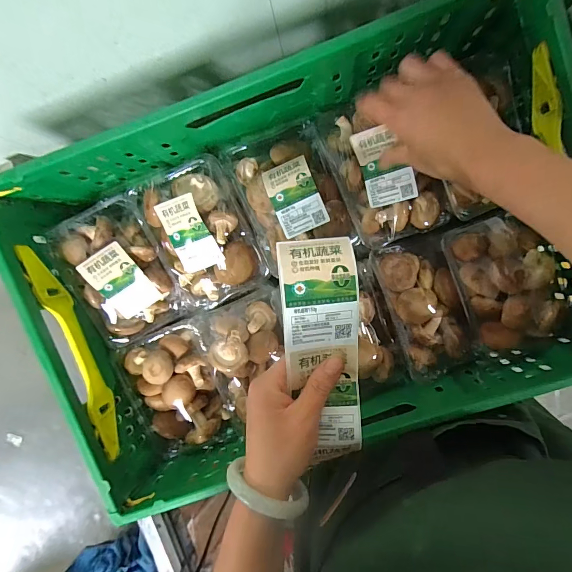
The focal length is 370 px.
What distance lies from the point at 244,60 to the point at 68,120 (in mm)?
244

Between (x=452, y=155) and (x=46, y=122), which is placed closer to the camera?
(x=452, y=155)

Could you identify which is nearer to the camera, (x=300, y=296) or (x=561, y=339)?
(x=300, y=296)

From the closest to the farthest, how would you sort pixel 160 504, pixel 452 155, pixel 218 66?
pixel 452 155 → pixel 160 504 → pixel 218 66

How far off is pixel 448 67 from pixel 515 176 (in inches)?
4.72

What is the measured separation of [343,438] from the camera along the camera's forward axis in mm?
310

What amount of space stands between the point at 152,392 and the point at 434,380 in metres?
0.366

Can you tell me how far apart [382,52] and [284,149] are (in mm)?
146

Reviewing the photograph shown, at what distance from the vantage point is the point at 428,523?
0.733 ft

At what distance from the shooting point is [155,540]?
0.538m

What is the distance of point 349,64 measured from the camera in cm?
38.8

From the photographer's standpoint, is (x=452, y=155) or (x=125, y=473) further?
(x=125, y=473)

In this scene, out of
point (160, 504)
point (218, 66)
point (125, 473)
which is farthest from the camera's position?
point (218, 66)

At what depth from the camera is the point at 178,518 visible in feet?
1.936

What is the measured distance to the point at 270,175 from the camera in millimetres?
444

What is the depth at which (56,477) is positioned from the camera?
590 millimetres

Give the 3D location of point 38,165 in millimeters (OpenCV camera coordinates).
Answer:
(-241, -118, 387)

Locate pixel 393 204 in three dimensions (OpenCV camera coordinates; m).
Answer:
(0.127, -0.095, 0.432)

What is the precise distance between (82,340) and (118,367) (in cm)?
6.0

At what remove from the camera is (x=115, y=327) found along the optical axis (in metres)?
0.501

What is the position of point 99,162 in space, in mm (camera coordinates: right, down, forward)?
(-214, -142, 452)

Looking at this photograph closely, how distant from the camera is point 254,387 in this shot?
0.298 m

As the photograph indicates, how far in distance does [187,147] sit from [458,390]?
0.422 meters
